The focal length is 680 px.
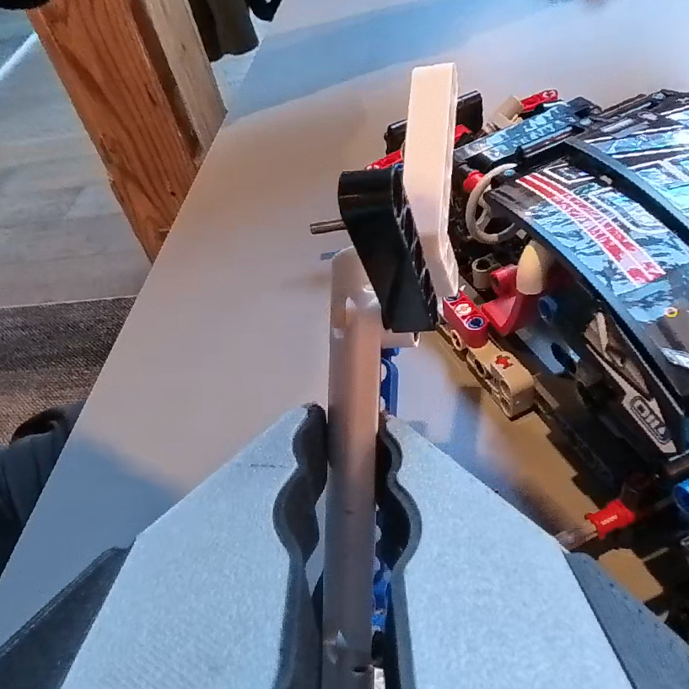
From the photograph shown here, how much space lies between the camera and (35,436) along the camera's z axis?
0.43m

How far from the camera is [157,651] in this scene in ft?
0.24

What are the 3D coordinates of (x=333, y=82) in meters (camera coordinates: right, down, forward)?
(-0.005, -0.139, 0.425)

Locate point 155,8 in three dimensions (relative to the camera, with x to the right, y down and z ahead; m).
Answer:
(-0.267, -0.453, 1.099)

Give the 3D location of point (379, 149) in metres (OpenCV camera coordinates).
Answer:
(0.018, -0.088, 0.360)

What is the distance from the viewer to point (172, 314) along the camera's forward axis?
0.30m

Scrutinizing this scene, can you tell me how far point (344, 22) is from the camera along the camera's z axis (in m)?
0.48

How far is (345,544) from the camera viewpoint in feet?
0.41

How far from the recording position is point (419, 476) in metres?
0.11

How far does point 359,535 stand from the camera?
0.13 metres

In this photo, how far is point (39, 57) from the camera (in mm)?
2874

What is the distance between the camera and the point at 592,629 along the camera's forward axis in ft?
0.25
